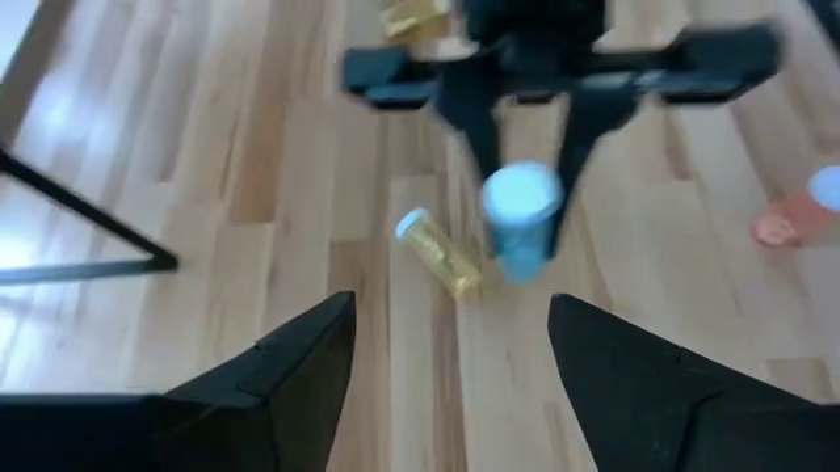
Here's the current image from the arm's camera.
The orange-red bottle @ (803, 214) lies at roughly 24.4 cm from the camera.
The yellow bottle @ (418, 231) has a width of 2.3 cm.
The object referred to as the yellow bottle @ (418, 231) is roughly 6.3 cm long.
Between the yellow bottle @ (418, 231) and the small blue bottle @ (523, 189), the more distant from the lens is the yellow bottle.
